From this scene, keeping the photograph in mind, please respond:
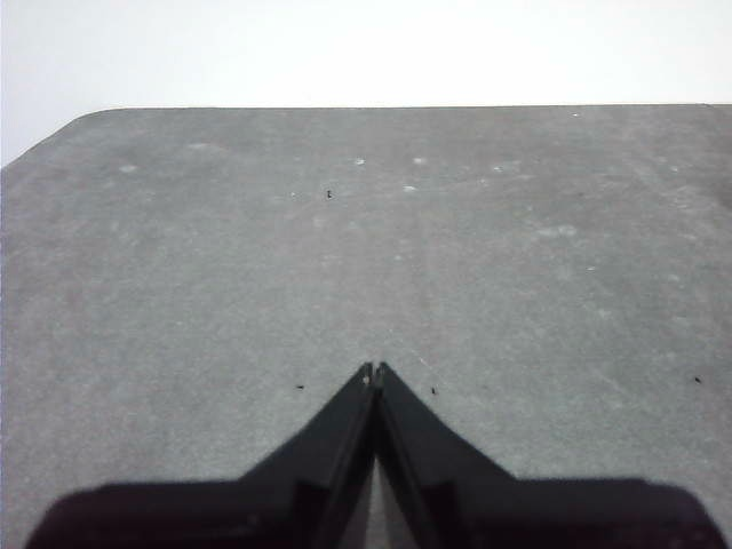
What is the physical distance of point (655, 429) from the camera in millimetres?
256

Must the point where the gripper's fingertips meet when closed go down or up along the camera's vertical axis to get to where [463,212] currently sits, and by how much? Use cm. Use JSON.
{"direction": "up", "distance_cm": 8.1}

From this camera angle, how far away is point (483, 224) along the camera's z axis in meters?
0.429

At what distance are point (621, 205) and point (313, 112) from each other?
398mm

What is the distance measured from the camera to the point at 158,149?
0.569 m

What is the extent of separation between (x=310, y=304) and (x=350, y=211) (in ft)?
0.448

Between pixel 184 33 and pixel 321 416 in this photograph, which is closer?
pixel 321 416

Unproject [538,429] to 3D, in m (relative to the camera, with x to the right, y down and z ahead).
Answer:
(0.080, 0.076, 0.256)

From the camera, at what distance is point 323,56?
0.662m

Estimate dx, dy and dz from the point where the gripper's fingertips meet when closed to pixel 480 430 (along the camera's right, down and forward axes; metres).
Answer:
(0.052, 0.049, 0.122)

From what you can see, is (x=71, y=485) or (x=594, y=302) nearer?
(x=71, y=485)

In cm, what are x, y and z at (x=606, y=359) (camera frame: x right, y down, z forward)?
(13.2, 4.8, 29.7)

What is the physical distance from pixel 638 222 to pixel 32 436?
1.451 ft

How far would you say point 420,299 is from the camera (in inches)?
13.55

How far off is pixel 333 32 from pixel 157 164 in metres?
0.278

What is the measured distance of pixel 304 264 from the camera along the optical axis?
37.7 cm

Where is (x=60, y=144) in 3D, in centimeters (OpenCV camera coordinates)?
(-34.9, -14.5, 58.0)

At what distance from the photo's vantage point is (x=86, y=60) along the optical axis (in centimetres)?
65.4

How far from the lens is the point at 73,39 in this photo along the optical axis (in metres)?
0.641

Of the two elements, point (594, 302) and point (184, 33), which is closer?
point (594, 302)

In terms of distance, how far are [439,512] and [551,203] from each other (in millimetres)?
437

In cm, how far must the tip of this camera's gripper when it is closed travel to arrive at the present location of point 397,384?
1.8

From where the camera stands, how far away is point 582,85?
693 millimetres

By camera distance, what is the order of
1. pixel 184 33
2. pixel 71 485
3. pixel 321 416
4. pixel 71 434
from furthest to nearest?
pixel 184 33 → pixel 71 434 → pixel 71 485 → pixel 321 416

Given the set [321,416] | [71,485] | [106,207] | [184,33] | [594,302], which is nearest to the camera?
[321,416]

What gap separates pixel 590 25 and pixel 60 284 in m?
0.651

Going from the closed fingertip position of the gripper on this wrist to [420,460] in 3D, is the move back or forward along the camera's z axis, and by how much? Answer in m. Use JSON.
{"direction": "back", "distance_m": 0.049}
